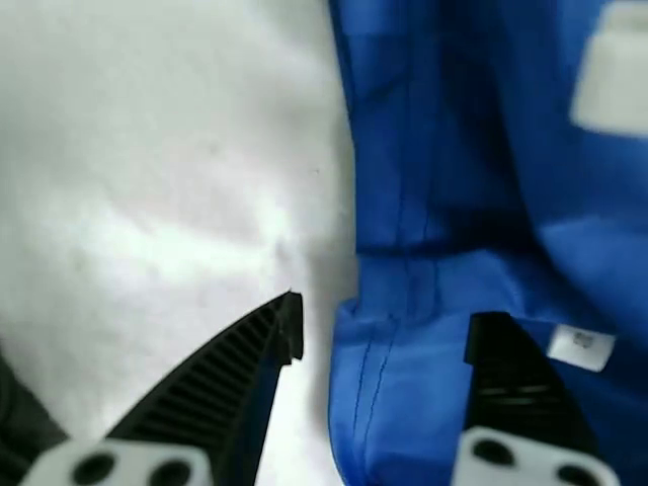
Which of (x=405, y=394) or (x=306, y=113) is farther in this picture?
(x=405, y=394)

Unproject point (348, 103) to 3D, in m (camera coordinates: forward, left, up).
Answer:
(0.115, -0.006, 0.035)

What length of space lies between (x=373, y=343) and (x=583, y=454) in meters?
0.081

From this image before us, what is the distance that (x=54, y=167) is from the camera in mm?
124

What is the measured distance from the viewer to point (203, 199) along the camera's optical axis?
0.130 meters

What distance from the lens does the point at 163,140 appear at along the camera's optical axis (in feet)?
0.396

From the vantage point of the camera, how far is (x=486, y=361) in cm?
9.9

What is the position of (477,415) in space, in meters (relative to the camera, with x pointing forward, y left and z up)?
(0.083, -0.028, -0.031)

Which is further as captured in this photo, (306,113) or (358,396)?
(358,396)

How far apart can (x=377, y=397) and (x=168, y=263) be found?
85 mm

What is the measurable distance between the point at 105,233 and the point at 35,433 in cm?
8.7

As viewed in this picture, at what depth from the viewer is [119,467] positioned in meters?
0.070

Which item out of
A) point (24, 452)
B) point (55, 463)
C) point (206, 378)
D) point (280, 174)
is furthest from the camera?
point (24, 452)

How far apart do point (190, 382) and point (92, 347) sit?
8.4cm

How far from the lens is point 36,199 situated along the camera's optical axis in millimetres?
130

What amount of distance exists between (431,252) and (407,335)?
3.2 centimetres

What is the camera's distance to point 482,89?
4.36 inches

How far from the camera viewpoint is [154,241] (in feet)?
0.450

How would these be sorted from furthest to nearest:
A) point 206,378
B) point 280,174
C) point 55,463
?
point 280,174
point 206,378
point 55,463

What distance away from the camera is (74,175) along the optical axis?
0.126m

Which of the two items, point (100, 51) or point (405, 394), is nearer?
point (100, 51)

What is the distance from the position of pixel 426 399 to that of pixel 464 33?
117mm

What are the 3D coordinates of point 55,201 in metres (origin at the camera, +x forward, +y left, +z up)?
(0.130, 0.076, 0.012)
